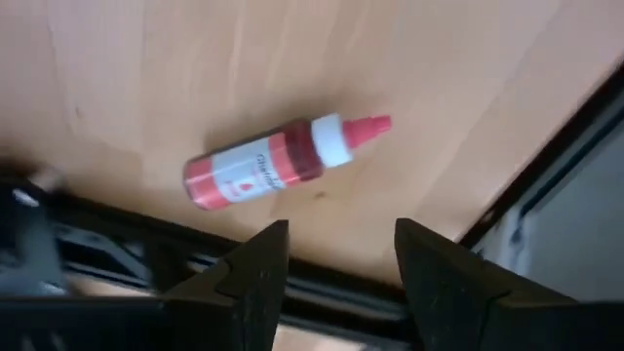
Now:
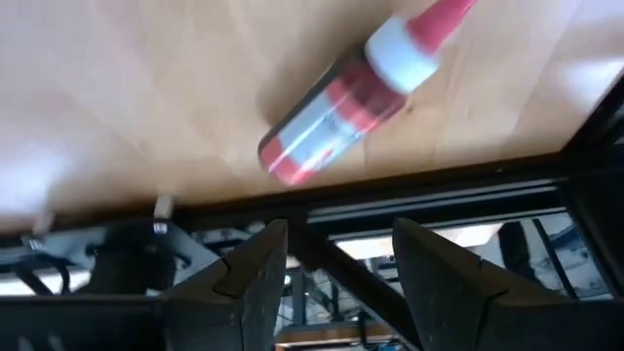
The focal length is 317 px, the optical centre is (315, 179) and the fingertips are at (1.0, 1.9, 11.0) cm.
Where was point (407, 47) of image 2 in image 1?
[338, 137]
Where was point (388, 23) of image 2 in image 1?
[331, 116]
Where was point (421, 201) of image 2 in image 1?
[293, 284]
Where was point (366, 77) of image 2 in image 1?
[303, 143]
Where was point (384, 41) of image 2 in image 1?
[325, 125]
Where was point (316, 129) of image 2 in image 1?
[248, 163]
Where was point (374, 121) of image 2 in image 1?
[295, 177]
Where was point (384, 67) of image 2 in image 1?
[319, 142]
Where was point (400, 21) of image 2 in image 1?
[338, 119]
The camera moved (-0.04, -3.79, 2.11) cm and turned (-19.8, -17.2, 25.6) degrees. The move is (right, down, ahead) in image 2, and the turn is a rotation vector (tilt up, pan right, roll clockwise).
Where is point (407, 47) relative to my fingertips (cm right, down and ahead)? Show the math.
Match in image 1: (338, 137)
Lens distortion: small
Corrected for the turn = (338, 137) rotated by (19.8, 17.2, -25.6) degrees = (393, -20)
Shift in y = -20 − 47 = -67 px
Pixels from centre = -20 − 179 = -199 px
Depth = (focal length × move down − pixels from centre × move ahead) ÷ shift = (317 × (-3.79) − (-199) × 2.11) ÷ (-67) = (-1201.43 − (-419.89)) ÷ (-67) = -781.54 ÷ (-67) = 11.7 cm
Right of the camera = (x − centre x) × depth ÷ focal length = (407 − 315) × 11.7 ÷ 317 = 3.4 cm
Down from the camera = (y − centre y) × depth ÷ focal length = (47 − 179) × 11.7 ÷ 317 = -4.9 cm
Offset = (right, down, depth) − fingertips = (3.4, -4.9, 11.7) − (1.0, 1.9, 11.0) = (2.4, -6.8, 0.7) cm
Between the fingers? no
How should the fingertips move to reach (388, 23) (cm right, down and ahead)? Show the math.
Match in image 1: (331, 116)
Lens distortion: small
Corrected for the turn = (331, 116) rotated by (19.8, 17.2, -25.6) degrees = (375, -40)
Shift in y = -40 − 23 = -63 px
Pixels from centre = -40 − 179 = -219 px
Depth = (focal length × move down − pixels from centre × move ahead) ÷ shift = (317 × (-3.79) − (-219) × 2.11) ÷ (-63) = (-1201.43 − (-462.09)) ÷ (-63) = -739.34 ÷ (-63) = 11.7 cm
Right of the camera = (x − centre x) × depth ÷ focal length = (388 − 315) × 11.7 ÷ 317 = 2.7 cm
Down from the camera = (y − centre y) × depth ÷ focal length = (23 − 179) × 11.7 ÷ 317 = -5.8 cm
Offset = (right, down, depth) − fingertips = (2.7, -5.8, 11.7) − (1.0, 1.9, 11.0) = (1.7, -7.7, 0.7) cm
Between the fingers? no
